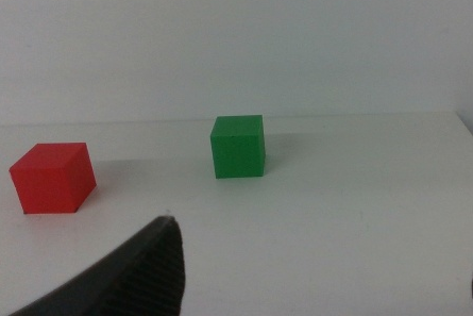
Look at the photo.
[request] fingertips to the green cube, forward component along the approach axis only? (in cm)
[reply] 35.7cm
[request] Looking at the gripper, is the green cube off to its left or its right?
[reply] left
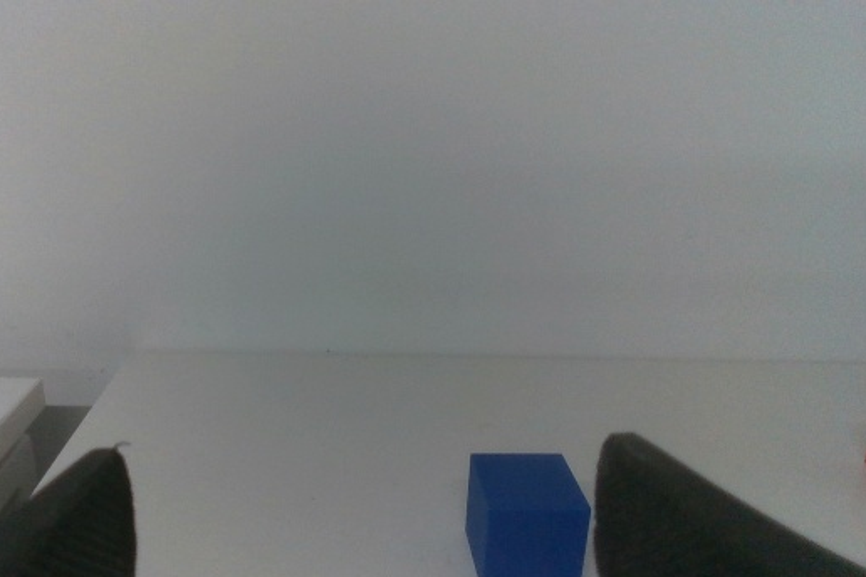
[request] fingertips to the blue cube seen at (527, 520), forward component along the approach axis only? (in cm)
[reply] 20.5cm
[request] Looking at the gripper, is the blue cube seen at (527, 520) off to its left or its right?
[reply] right
